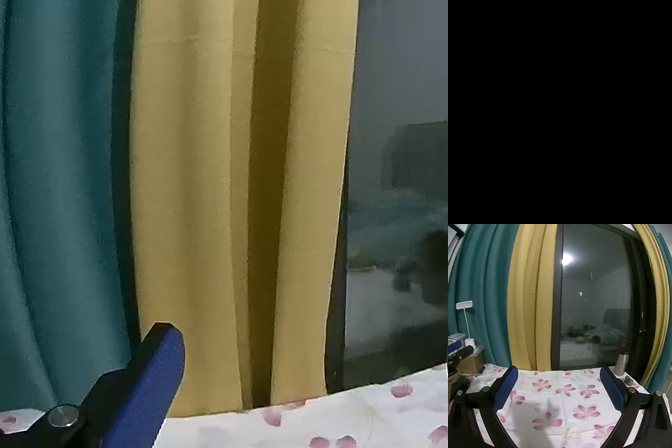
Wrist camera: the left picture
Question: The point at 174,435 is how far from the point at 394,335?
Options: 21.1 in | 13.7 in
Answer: 21.1 in

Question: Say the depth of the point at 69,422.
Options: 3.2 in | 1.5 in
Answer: 3.2 in

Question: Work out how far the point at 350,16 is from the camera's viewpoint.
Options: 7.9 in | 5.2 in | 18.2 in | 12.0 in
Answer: 18.2 in

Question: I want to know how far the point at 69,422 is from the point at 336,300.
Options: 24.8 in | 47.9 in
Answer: 24.8 in

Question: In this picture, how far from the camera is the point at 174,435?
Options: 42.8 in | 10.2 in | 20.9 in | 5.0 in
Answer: 20.9 in

